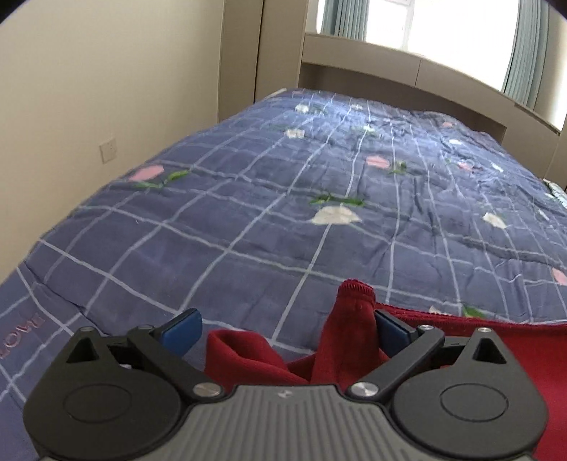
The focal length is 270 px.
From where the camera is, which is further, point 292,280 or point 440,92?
point 440,92

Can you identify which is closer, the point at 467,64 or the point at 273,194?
the point at 273,194

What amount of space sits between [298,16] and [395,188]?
4.915 feet

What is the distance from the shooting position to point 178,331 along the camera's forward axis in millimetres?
108

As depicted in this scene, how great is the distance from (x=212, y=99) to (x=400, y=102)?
1.210 m

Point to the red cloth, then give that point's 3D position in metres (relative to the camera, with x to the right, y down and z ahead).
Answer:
[350, 321], at (0.035, 0.047, 0.131)

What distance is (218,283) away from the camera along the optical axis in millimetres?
190

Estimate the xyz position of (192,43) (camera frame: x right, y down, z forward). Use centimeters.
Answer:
(-51.2, -106.6, 119.1)

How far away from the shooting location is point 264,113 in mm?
597

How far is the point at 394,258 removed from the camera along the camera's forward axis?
232 mm

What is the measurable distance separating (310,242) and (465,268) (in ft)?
0.552

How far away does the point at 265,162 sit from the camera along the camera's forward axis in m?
0.362

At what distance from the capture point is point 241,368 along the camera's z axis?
4.15 inches

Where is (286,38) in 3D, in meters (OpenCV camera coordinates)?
(0.014, -1.164, 1.323)

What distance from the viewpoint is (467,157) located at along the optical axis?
59.1 cm

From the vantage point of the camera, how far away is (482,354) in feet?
0.233

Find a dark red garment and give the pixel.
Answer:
(542, 361)

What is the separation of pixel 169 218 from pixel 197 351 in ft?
0.453
